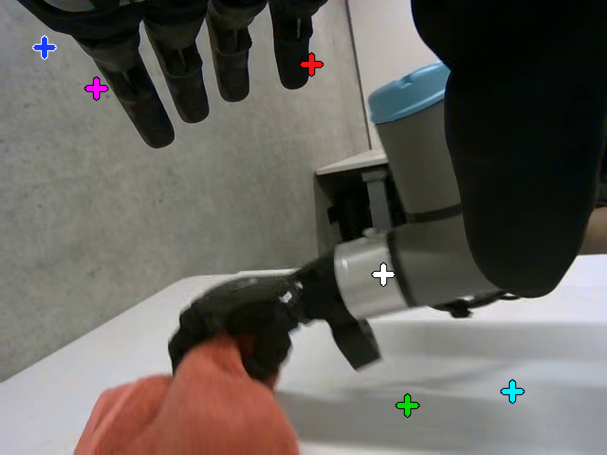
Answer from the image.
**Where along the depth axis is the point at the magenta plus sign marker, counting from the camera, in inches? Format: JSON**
{"result_in": 31.6}

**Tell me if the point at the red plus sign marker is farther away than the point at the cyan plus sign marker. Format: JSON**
{"result": true}

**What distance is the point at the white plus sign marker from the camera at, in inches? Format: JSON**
{"result_in": 10.7}

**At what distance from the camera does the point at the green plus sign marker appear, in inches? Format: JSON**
{"result_in": 14.2}

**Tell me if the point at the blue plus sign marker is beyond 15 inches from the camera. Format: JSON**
{"result": true}

